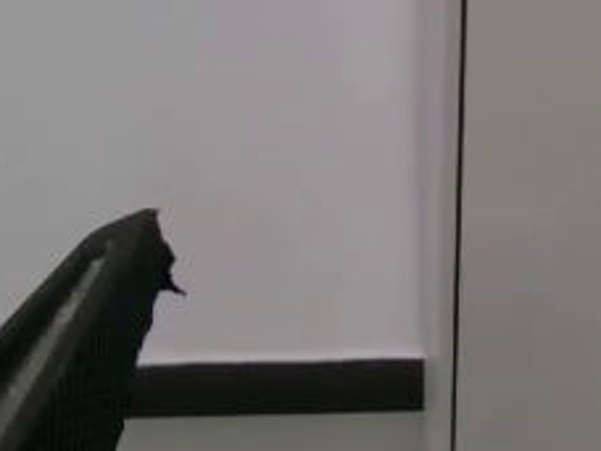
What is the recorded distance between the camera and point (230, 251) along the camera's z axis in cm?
77.4

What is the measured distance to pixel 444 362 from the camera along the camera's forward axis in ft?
1.728

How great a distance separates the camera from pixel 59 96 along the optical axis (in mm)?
719

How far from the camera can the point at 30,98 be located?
0.723 metres

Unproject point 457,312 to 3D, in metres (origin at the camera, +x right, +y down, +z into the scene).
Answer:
(0.094, 0.052, 0.509)

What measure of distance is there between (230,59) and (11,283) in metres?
0.291

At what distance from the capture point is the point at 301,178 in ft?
2.414

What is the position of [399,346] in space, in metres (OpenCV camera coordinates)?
(0.094, 0.115, 0.810)

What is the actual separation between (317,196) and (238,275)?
10.7 cm

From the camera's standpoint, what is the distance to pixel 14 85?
71.9 cm

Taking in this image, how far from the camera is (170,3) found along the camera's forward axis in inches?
26.75

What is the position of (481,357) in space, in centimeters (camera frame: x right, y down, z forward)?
(11.2, 8.2, 52.3)

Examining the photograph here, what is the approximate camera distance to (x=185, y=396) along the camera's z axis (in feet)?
2.768

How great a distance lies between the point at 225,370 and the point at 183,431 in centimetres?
7.3

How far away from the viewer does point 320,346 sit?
0.816 metres

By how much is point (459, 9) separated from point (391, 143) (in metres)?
0.304
